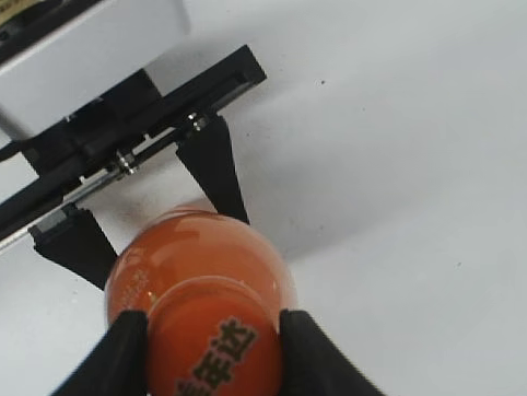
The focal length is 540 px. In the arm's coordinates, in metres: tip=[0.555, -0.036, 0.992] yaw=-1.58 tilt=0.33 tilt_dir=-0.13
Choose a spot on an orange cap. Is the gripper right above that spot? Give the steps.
Orange cap: pixel (213, 369)
Going straight down, the gripper lands at: (215, 355)
Gap right in the image ≈ -0.001 m
Gap up in the image ≈ 0.003 m
Image right, in the arm's axes = (cos(yaw), sin(yaw)) = (cos(-1.58), sin(-1.58)) = (-0.009, -1.000)
Image up, in the arm's axes = (-sin(yaw), cos(yaw)) = (1.000, -0.009)
Move = gap right × image right + gap up × image up = -0.001 × (-0.009, -1.000) + 0.003 × (1.000, -0.009) = (0.003, 0.001) m
Goal = tip + move = (0.555, -0.036) + (0.003, 0.001) = (0.558, -0.035) m
Length of the move = √(0.003² + 0.001²) = 0.003 m
Lined up (within 0.02 m)? 0.003 < 0.02, so yes
